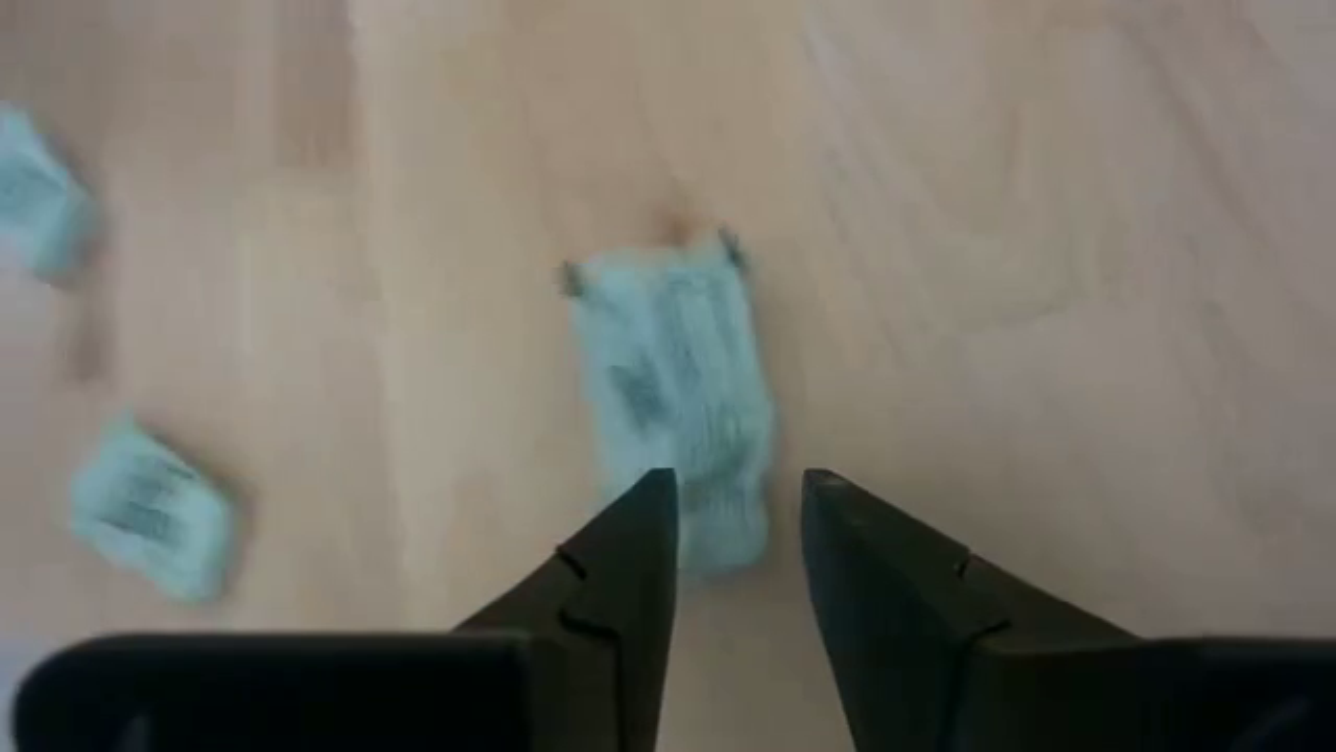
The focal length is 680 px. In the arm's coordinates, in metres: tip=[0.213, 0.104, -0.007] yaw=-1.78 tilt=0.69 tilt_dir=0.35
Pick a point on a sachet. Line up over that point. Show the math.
Sachet: at (673, 397)
Spot straight below the gripper: (743, 494)
Offset right in the picture ≈ -0.013 m
Offset up in the picture ≈ 0.017 m
Picture right, in the arm's axes = (cos(yaw), sin(yaw)) = (cos(-1.78), sin(-1.78)) = (-0.208, -0.978)
Picture up, in the arm's axes = (-sin(yaw), cos(yaw)) = (0.978, -0.208)
Move = offset right · picture right + offset up · picture up = -0.013 · (-0.208, -0.978) + 0.017 · (0.978, -0.208) = (0.019, 0.009) m
Goal = tip + move = (0.213, 0.104) + (0.019, 0.009) = (0.232, 0.113) m
Distance to move = √(0.019² + 0.009²) = 0.021 m
Lined up before moving (within 0.02 m)? 0.021 ≥ 0.02, so no
